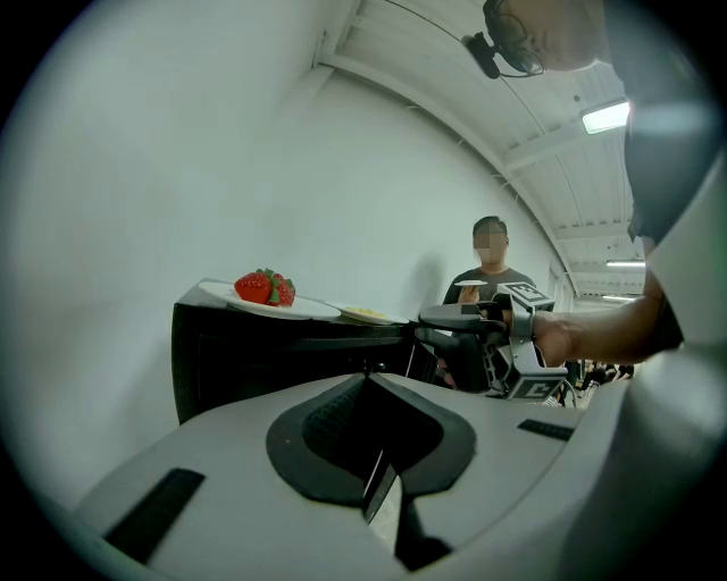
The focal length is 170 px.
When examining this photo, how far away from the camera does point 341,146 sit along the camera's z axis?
0.863 m

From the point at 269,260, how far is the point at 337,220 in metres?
0.417

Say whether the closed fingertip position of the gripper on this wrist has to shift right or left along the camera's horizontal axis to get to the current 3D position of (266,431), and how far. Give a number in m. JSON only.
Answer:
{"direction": "left", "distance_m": 0.045}

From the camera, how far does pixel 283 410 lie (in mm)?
64

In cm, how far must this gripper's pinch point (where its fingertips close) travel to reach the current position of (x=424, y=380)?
28.9

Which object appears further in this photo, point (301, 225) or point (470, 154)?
point (470, 154)

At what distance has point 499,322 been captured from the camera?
18.2cm

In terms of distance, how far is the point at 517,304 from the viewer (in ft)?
0.552

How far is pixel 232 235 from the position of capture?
27.13 inches

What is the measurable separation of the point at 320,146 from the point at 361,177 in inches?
12.09

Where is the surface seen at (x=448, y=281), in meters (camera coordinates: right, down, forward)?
(0.633, -0.054, 1.237)

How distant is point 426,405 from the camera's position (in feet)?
0.222

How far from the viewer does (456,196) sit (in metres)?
1.223

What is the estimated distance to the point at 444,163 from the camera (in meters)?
1.167

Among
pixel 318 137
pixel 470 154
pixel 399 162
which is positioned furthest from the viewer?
pixel 470 154

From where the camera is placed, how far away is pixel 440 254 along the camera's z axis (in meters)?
1.186

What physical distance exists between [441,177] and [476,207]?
46.7 centimetres

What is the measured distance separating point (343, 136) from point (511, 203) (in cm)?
202.3

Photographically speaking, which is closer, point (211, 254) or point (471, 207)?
point (211, 254)

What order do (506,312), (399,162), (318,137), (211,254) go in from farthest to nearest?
(399,162) → (318,137) → (211,254) → (506,312)

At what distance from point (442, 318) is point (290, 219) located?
33.89 inches

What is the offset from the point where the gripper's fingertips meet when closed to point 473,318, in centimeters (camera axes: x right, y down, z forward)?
(12.8, -1.6, 8.4)

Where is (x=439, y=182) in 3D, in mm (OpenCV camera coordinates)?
(574, -835, 1149)

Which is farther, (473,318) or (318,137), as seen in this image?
(318,137)

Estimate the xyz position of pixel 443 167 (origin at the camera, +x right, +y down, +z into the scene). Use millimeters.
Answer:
(641, -1001, 1161)

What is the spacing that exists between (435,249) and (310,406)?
1266mm

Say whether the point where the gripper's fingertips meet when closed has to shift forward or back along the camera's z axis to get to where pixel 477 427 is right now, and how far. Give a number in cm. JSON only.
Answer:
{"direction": "back", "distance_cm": 6.2}
